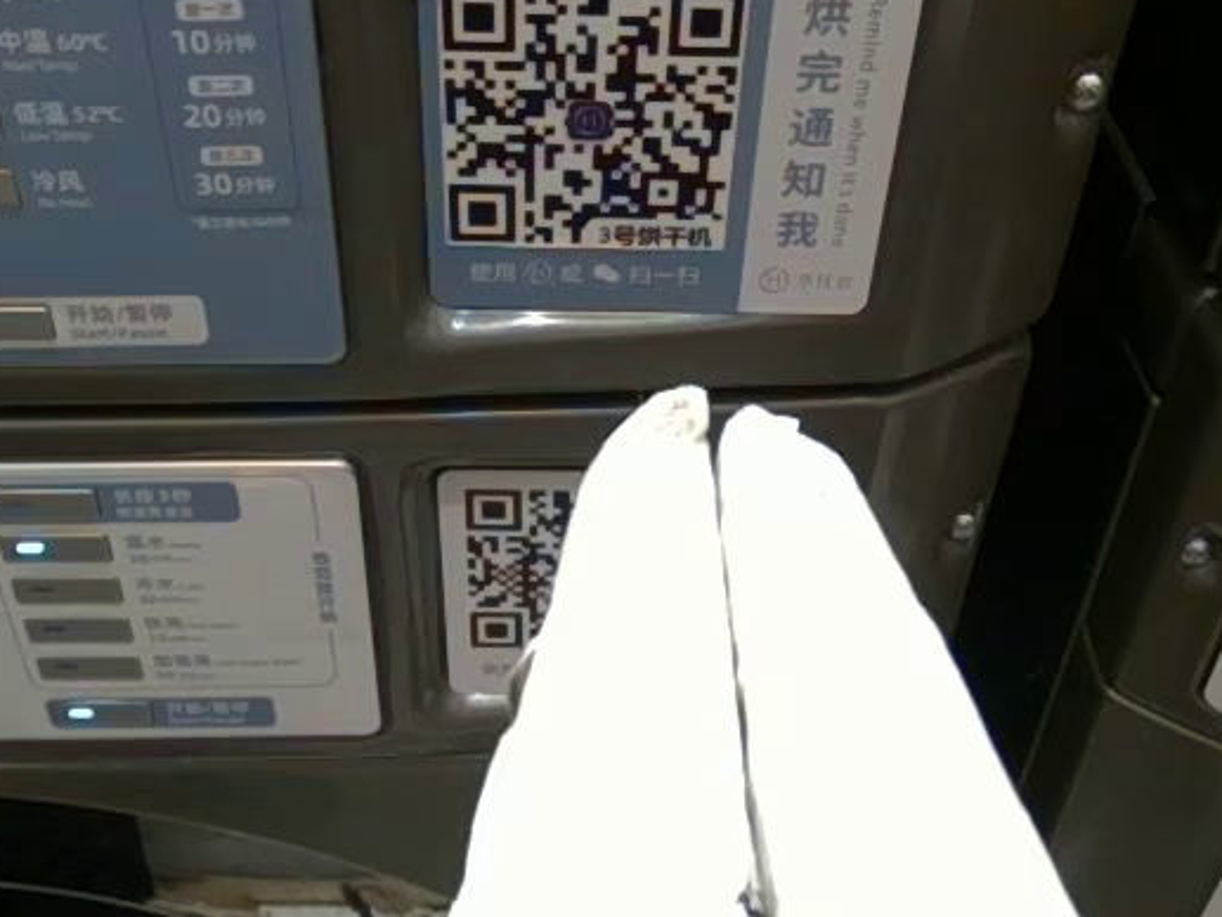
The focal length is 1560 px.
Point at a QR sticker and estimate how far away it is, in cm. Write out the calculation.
Position in the image: (596, 64)
Opposite edges: (443, 114), (743, 114)
Apparent size = 743 - 443 = 300 px
Actual size: about 6.2 cm
Depth = focal length * actual size / apparent size = 1560 * 6.2 / 300 = 32.2 cm
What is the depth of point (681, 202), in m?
0.339
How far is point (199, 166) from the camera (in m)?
0.320
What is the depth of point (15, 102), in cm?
30.9
